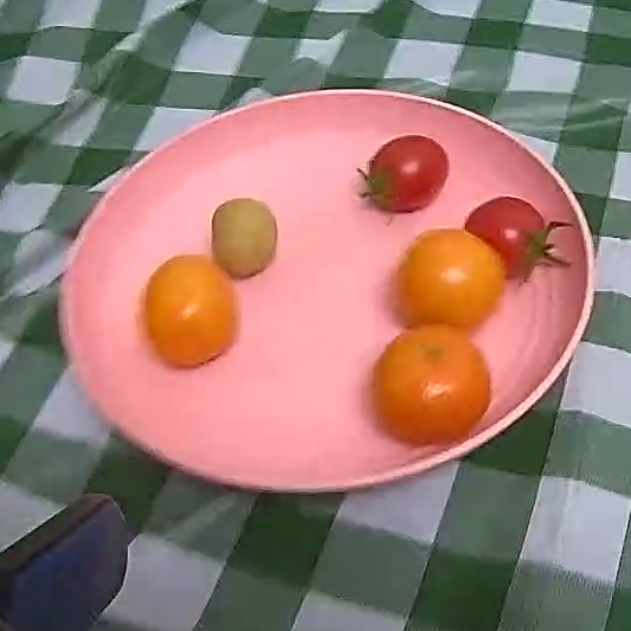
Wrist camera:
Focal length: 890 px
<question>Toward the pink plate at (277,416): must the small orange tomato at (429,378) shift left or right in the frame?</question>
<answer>Left.</answer>
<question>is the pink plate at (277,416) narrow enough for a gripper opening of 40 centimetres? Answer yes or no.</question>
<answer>Yes.</answer>
